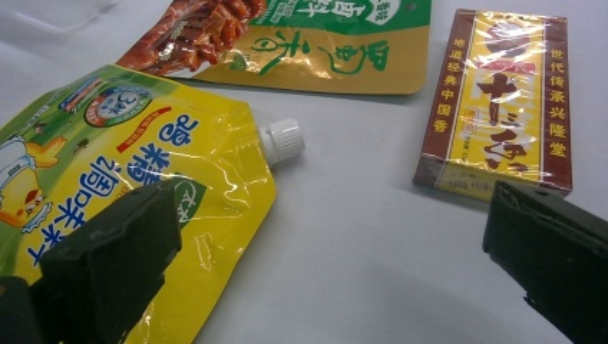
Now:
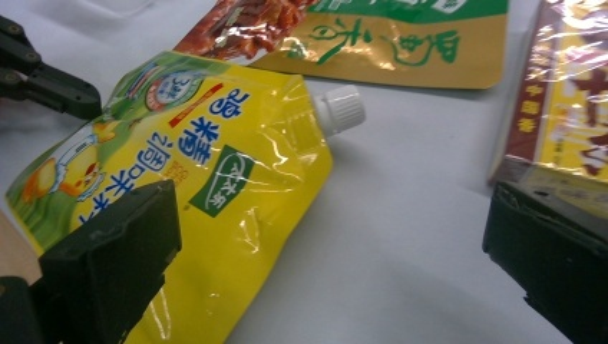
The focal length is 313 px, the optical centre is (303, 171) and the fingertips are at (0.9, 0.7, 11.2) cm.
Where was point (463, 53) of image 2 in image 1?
[392, 62]
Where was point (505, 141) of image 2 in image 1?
[423, 141]
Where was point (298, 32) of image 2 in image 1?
[241, 44]
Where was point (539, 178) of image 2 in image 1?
[452, 173]
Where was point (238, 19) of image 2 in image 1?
[182, 32]
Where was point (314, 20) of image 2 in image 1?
[256, 33]
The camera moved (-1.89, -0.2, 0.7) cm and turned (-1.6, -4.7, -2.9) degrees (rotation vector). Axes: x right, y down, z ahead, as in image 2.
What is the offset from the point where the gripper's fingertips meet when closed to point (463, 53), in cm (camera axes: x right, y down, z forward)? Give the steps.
In image 1: (392, 62)
Lens distortion: small
Without the rotation = (392, 62) rotated by (1.6, 4.7, 2.9) degrees = (427, 54)
Shift in x = 427 - 463 = -36 px
Pixels from centre = 427 - 303 = 124 px
Depth = (focal length * move right - pixels from centre * move ahead) / shift = (313 * (-1.89) - 124 * 0.7) / (-36) = (-591.57 - 86.8) / (-36) = -678.37 / (-36) = 18.8 cm
Right of the camera ~ 9.7 cm
Down from the camera ~ -7.2 cm
Offset = (right, down, depth) - fingertips = (9.7, -7.2, 18.8) - (0.9, 0.7, 11.2) = (8.8, -7.9, 7.6) cm
Would closing now pinch that exact spot? no
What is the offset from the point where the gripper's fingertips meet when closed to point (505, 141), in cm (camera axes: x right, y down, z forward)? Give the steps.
In image 1: (423, 141)
Lens distortion: small
Without the rotation = (423, 141) rotated by (1.6, 4.7, 2.9) degrees = (456, 138)
Shift in x = 456 - 505 = -49 px
Pixels from centre = 456 - 303 = 153 px
Depth = (focal length * move right - pixels from centre * move ahead) / shift = (313 * (-1.89) - 153 * 0.7) / (-49) = (-591.57 - 107.1) / (-49) = -698.67 / (-49) = 14.3 cm
Right of the camera = (x - centre x) * depth / focal length = (505 - 303) * 14.3 / 313 = 9.2 cm
Down from the camera = (y - centre y) * depth / focal length = (141 - 171) * 14.3 / 313 = -1.4 cm
Offset = (right, down, depth) - fingertips = (9.2, -1.4, 14.3) - (0.9, 0.7, 11.2) = (8.3, -2.1, 3.1) cm
Would closing now pinch that exact spot? no
